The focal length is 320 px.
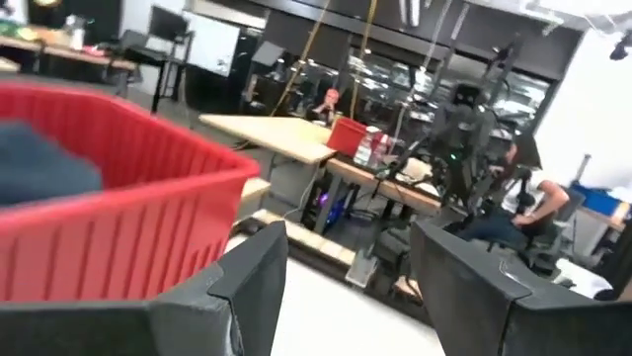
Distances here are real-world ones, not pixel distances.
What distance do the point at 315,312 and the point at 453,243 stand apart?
1.973 feet

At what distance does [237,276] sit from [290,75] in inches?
183.71

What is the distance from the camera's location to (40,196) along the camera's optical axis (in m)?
0.40

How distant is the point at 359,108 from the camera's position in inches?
180.27

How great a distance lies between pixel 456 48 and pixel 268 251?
5056 mm

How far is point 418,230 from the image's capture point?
0.328 feet

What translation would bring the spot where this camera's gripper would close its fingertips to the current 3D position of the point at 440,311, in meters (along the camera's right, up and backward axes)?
(0.022, -0.015, 0.026)

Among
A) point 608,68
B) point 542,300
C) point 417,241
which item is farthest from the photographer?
point 608,68

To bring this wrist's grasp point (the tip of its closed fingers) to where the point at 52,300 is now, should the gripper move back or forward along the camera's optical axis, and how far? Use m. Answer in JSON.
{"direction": "forward", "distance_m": 0.199}

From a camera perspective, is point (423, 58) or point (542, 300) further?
point (423, 58)

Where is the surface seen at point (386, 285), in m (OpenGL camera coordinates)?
(0.156, -0.239, -0.733)

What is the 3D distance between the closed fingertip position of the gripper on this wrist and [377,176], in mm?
2190

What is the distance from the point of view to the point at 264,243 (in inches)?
3.40

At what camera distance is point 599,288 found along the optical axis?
1.803 feet

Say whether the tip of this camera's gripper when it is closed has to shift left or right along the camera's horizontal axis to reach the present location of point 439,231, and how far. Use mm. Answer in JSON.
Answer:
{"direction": "right", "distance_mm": 25}

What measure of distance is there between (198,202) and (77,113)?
433 millimetres

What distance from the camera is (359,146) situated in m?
2.54

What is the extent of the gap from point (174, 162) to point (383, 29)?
451.5cm

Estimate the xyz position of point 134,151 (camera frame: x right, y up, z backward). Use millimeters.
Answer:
(-397, 63, -685)

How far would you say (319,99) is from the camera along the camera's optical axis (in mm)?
4462

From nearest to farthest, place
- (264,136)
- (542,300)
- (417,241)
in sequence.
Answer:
(542,300)
(417,241)
(264,136)

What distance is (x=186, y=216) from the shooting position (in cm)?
43.8

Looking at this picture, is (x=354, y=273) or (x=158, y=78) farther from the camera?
(x=158, y=78)

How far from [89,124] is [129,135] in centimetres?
9.4

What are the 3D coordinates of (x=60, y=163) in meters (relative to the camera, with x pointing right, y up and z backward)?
(-0.372, 0.025, -0.456)

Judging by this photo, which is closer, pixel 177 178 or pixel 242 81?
pixel 177 178

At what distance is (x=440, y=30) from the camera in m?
4.37
